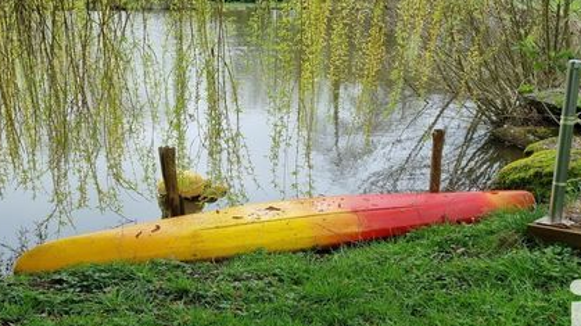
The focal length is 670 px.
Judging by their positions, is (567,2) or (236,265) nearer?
(236,265)

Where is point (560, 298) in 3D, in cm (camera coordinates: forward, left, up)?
(247, -94, -47)

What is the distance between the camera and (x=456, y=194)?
4.90m

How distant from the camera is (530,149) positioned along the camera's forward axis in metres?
6.65

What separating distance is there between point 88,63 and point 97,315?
3.88 feet

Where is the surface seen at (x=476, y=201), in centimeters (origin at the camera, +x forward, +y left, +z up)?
(475, -127, -26)

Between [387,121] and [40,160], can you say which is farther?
[387,121]

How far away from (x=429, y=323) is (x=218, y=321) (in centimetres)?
74

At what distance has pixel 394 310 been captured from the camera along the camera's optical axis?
252 cm

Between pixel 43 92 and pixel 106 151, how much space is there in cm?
48

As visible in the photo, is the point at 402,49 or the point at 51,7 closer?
the point at 51,7

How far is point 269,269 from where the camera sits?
349 centimetres

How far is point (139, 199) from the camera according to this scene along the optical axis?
5.86 metres

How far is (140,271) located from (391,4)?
317 cm

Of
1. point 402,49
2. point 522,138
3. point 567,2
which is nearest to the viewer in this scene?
point 402,49

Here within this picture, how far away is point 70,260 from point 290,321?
2100mm

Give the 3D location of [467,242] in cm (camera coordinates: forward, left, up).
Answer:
(366, -93, -41)

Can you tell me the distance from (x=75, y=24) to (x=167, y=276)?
1832 mm

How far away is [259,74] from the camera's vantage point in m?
4.54

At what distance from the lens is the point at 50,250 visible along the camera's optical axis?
4.10 m

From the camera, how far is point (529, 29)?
6649mm

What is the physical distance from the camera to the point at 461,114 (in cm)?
827

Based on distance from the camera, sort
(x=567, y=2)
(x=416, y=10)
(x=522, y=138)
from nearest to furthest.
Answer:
(x=416, y=10), (x=567, y=2), (x=522, y=138)
